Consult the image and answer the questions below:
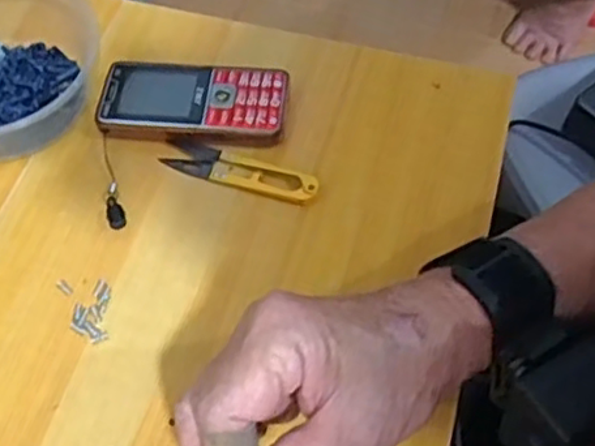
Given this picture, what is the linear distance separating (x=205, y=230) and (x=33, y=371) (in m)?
0.131

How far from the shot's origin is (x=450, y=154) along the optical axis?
500 millimetres

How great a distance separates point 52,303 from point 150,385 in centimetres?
8.1

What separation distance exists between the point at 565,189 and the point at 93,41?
0.466 m

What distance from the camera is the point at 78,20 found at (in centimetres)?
54.3

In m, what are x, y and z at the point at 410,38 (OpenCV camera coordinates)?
(0.182, -0.307, 1.237)

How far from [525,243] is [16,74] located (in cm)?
36.4

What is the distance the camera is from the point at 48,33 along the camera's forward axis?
0.546 metres

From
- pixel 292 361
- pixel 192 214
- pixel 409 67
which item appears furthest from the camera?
pixel 409 67

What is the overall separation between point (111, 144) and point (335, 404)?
27.3 centimetres

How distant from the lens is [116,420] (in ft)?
1.339

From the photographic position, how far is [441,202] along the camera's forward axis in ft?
1.570

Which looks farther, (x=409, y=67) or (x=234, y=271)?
(x=409, y=67)

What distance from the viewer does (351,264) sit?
17.99 inches

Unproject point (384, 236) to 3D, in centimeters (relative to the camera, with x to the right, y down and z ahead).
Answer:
(5.1, 0.7, 46.7)

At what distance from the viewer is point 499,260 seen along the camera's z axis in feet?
1.118

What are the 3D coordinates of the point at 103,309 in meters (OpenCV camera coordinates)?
(-0.115, 0.051, 0.439)

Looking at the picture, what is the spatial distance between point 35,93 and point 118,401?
0.228m

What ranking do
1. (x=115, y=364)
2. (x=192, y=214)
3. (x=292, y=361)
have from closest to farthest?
(x=292, y=361), (x=115, y=364), (x=192, y=214)

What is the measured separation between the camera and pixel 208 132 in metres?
0.490

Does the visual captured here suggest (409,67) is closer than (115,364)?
No

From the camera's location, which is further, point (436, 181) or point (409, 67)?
point (409, 67)

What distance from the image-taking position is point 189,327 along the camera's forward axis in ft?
1.412
